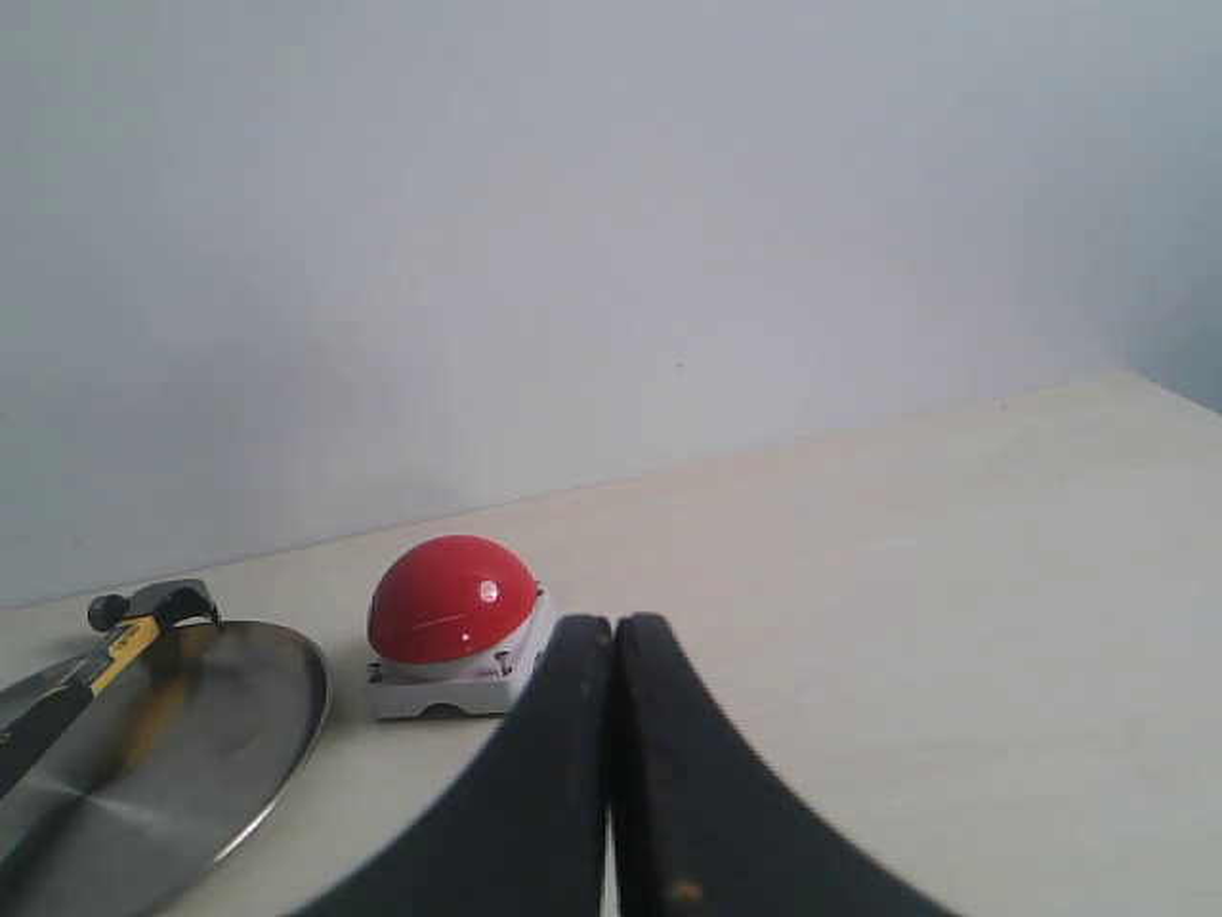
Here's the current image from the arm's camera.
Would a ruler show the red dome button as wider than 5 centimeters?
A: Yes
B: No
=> A: Yes
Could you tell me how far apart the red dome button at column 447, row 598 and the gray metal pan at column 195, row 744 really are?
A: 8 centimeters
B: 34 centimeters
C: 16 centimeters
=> C: 16 centimeters
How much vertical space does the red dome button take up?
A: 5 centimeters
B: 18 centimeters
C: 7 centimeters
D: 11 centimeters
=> C: 7 centimeters
